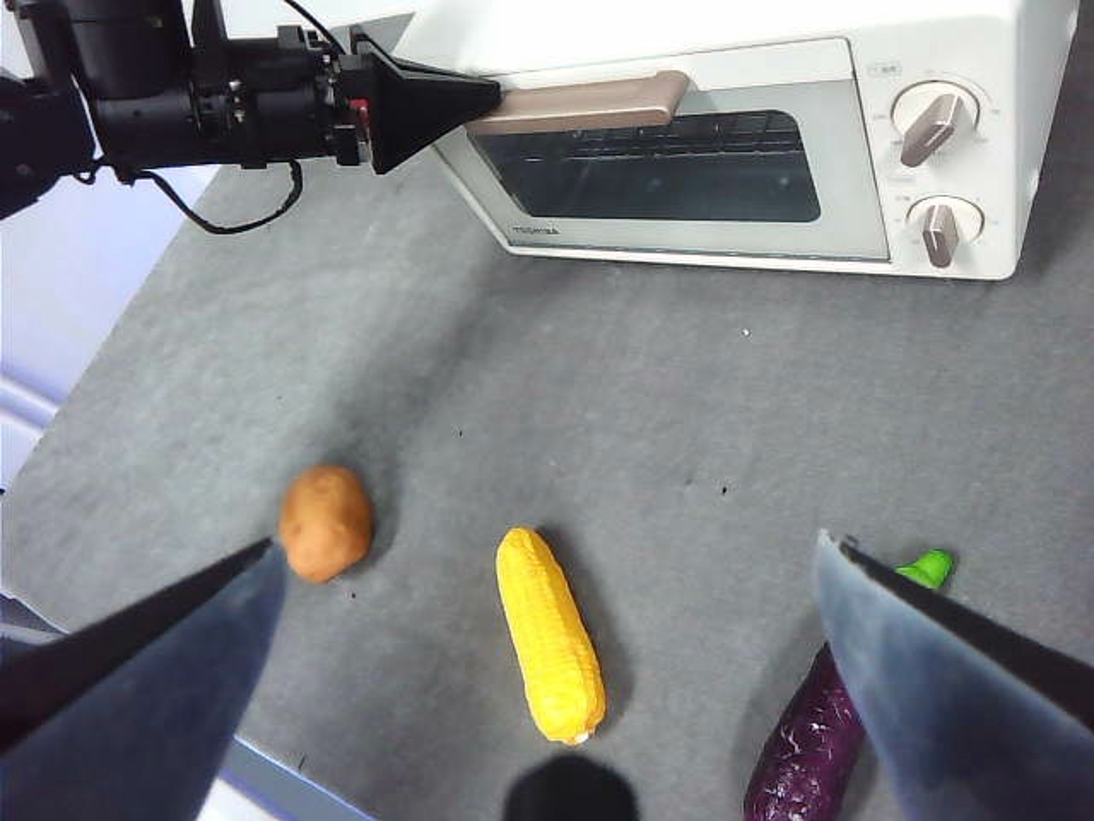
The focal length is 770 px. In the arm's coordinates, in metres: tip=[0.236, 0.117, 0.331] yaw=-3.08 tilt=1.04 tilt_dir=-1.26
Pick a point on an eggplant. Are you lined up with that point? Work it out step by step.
Eggplant: pixel (819, 751)
Where the gripper would land if it went straight down: (801, 806)
Offset right in the picture ~ 0.012 m
Offset up in the picture ~ 0.021 m
Picture right, in the arm's axes = (cos(yaw), sin(yaw)) = (cos(-3.08), sin(-3.08)) = (-0.998, -0.062)
Picture up, in the arm's axes = (-sin(yaw), cos(yaw)) = (0.062, -0.998)
Move = offset right * picture right + offset up * picture up = 0.012 * (-0.998, -0.062) + 0.021 * (0.062, -0.998) = (-0.011, -0.022) m
Goal = tip + move = (0.236, 0.117) + (-0.011, -0.022) = (0.225, 0.095) m
Length of the move = sqrt((-0.011)**2 + (-0.022)**2) = 0.025 m
Lined up (within 0.02 m)? 0.025 >= 0.02, so no
